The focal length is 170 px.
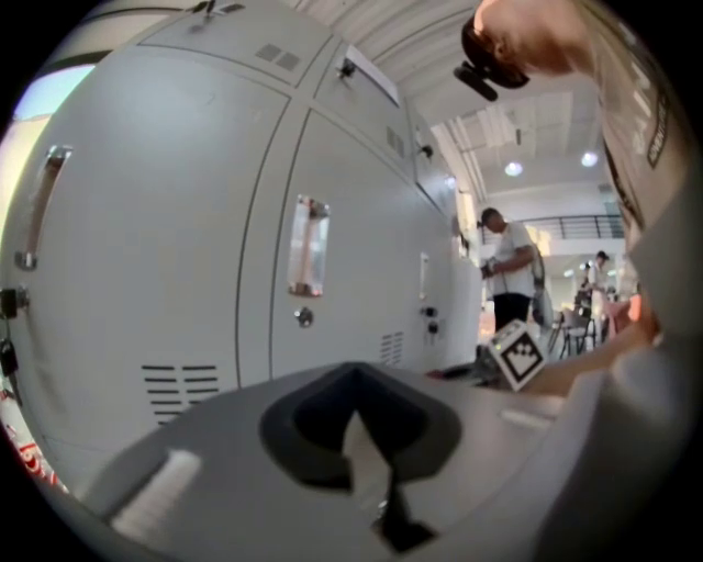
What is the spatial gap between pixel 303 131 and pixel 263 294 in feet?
0.68

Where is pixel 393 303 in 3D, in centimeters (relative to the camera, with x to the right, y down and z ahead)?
(7.2, 4.1, 28.8)

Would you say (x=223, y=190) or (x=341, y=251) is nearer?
(x=223, y=190)

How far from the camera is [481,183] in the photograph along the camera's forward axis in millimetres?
4522

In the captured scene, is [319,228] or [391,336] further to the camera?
[391,336]

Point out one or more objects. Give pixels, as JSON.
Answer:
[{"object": "locker doors", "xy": [166, 243]}, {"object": "person", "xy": [508, 269]}]

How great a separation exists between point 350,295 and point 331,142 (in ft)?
0.72

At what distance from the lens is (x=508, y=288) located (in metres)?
0.91

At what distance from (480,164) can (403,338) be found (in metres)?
6.49

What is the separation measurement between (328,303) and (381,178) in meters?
0.24

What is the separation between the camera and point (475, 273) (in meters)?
0.64

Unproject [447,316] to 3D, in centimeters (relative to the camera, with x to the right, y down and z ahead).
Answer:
(33.0, 12.6, 52.6)

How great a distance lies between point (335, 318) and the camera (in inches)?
7.87

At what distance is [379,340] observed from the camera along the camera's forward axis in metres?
0.26

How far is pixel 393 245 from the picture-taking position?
0.29 m

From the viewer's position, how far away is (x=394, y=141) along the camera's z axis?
31.5 cm

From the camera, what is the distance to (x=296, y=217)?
165 millimetres

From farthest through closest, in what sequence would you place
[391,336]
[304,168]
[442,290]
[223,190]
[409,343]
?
1. [442,290]
2. [409,343]
3. [391,336]
4. [304,168]
5. [223,190]
